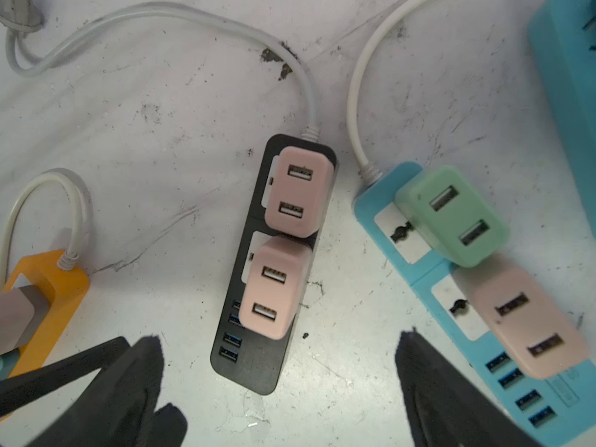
In a top-to-bottom list of what's in the photo, would the green plug near 452,217 be placed after the blue power strip near 556,407?
A. no
B. yes
=> A. no
Swiping the green plug near 452,217 toward the gripper: left or right, from the camera's view?
A. left
B. right
=> A. left
Which way would a fan aimed from the green plug near 452,217 at the blue power strip near 556,407 push the air, left or right as seen by the camera?
A. left
B. right
=> B. right
In a top-to-bottom list of what's in the photo, would the green plug near 452,217 be placed ahead of the blue power strip near 556,407?
A. no
B. yes
=> B. yes
